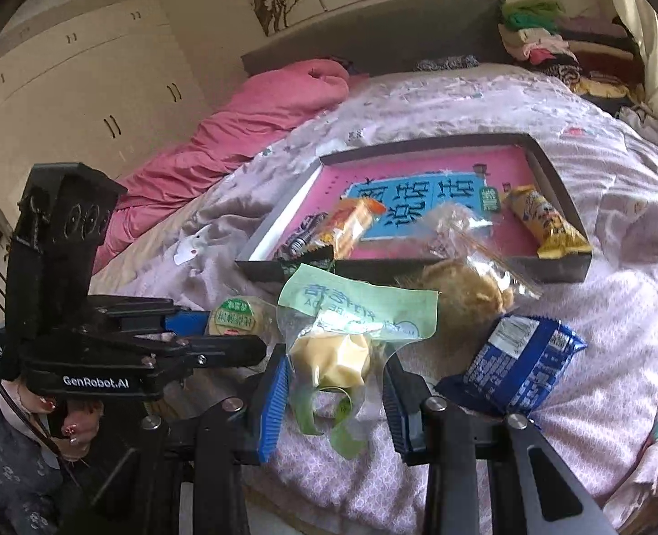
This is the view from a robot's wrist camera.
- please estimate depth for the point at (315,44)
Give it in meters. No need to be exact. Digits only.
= 1.64
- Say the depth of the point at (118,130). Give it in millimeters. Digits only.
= 1642
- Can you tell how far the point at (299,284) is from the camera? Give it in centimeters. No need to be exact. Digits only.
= 13
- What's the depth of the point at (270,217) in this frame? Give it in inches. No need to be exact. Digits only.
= 12
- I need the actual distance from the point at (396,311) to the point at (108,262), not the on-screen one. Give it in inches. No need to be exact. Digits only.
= 35
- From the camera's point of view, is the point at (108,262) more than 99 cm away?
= No.
